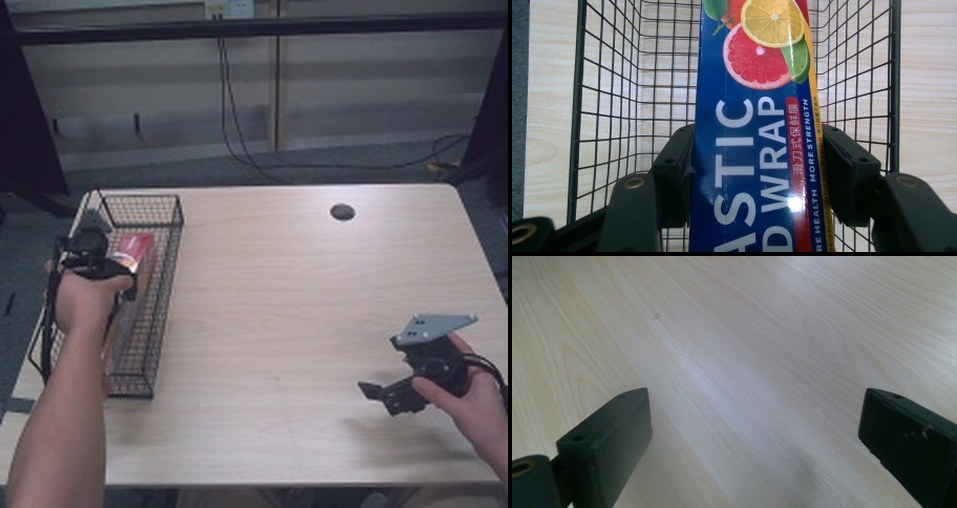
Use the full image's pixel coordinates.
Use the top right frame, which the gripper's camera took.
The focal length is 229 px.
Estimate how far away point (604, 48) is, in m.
0.173
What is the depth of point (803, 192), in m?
0.071
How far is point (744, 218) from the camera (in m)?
0.069
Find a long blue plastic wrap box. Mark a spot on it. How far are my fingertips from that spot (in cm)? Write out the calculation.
Where the fingertips would meet: at (753, 141), depth ≈ 11.4 cm
Long blue plastic wrap box: at (755, 157), depth ≈ 7.4 cm
Forward = object depth − fingertip depth = 7.4 − 11.4 = -4.0 cm
Right of the fingertips ≈ -0.3 cm
Down from the fingertips ≈ 0.3 cm
Total distance = √(forward² + right² + down²) = √((-4.0)² + (-0.3)² + 0.3²) = 4.0 cm
